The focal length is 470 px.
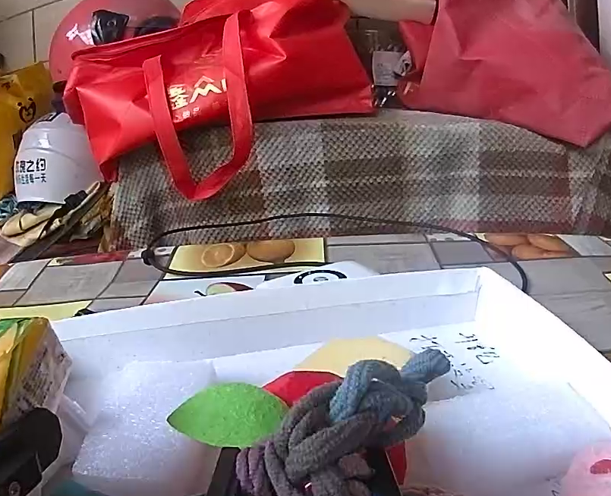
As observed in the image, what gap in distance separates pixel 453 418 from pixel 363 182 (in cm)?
42.6

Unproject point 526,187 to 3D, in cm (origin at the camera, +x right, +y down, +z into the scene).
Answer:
(27.5, -8.6, 54.3)

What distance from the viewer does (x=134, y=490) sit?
0.162m

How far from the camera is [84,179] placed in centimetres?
70.8

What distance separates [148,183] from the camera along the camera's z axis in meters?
0.624

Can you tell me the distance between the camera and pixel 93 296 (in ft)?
1.342

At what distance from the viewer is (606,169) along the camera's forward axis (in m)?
0.516

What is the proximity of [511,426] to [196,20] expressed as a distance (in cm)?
60.3

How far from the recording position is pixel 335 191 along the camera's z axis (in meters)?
0.596

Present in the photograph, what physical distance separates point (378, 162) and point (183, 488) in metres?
0.482

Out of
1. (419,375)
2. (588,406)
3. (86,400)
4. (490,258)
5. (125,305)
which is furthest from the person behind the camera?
(490,258)

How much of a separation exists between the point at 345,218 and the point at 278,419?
1.531 ft

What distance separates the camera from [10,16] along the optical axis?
0.819m

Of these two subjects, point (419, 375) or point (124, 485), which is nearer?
point (419, 375)

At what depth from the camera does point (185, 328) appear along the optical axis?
0.884ft

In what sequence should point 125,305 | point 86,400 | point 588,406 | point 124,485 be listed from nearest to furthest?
point 124,485, point 588,406, point 86,400, point 125,305

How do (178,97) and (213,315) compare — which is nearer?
(213,315)

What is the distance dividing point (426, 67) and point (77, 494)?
0.620m

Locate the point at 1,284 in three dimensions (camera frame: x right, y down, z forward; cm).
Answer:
(-34.7, 2.6, 45.5)

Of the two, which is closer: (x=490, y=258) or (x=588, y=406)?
(x=588, y=406)

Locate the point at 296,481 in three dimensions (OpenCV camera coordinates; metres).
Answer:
(-0.002, 0.048, 0.089)

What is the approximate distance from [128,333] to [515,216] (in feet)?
1.583

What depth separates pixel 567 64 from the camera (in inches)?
19.12
